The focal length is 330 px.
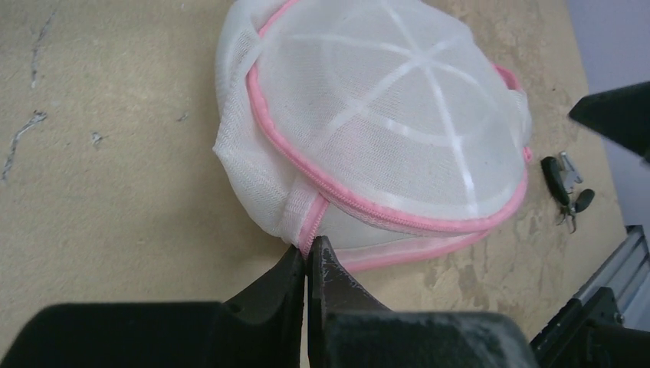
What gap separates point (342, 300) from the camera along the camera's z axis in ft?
0.27

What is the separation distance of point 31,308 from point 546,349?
1.259 feet

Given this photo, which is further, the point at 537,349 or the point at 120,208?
the point at 537,349

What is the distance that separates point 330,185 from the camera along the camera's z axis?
12.0cm

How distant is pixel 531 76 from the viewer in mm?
388

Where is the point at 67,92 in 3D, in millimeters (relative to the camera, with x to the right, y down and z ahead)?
(-108, -39, 134)

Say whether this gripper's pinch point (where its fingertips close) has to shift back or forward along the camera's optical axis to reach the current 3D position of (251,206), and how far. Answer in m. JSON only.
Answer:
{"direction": "back", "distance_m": 0.020}

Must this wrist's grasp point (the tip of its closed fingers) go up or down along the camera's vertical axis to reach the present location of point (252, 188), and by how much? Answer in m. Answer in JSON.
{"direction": "up", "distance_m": 0.024}

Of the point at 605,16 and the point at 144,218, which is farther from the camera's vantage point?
the point at 605,16

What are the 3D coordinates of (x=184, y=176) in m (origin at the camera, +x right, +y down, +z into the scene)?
(-0.069, -0.005, 0.155)

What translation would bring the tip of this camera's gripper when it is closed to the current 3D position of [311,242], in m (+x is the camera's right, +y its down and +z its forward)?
(0.001, -0.004, -0.024)

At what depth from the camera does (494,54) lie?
0.34 metres

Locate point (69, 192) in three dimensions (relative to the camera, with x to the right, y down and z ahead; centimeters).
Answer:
(-10.4, 0.2, 13.0)

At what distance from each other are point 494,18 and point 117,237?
0.41 metres

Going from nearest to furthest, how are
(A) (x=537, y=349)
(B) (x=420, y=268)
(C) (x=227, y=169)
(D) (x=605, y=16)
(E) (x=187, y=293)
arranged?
(C) (x=227, y=169) → (E) (x=187, y=293) → (B) (x=420, y=268) → (A) (x=537, y=349) → (D) (x=605, y=16)

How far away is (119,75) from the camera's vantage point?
14.6 cm

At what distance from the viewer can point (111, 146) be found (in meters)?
0.14

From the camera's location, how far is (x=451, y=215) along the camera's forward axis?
0.12 m

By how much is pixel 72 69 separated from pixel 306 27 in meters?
0.10

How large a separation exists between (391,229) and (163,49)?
0.448 ft

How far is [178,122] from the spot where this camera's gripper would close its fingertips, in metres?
0.09

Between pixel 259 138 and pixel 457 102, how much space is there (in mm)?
87

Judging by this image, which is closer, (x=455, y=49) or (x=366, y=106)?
(x=366, y=106)

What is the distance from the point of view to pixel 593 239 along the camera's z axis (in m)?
0.42

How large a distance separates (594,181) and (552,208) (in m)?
0.15

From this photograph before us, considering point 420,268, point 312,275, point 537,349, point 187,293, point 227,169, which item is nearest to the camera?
point 312,275

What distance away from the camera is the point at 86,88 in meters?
0.14
